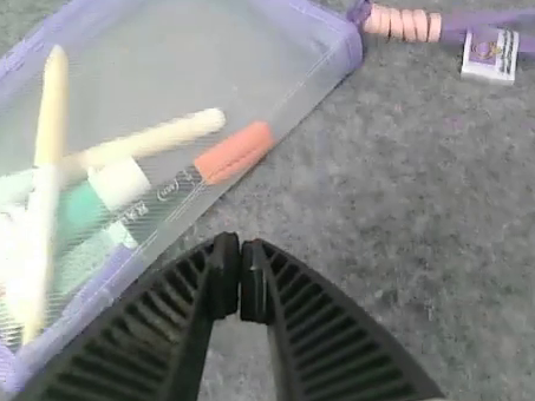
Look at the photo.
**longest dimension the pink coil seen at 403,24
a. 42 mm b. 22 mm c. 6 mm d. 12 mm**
a

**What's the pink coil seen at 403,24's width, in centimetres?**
1.6 cm.

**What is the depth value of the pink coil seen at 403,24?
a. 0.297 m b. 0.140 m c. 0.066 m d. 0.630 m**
a

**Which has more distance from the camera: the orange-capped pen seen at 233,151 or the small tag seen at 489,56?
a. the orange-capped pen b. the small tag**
b

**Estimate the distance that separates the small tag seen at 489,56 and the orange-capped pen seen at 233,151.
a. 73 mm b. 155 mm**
b

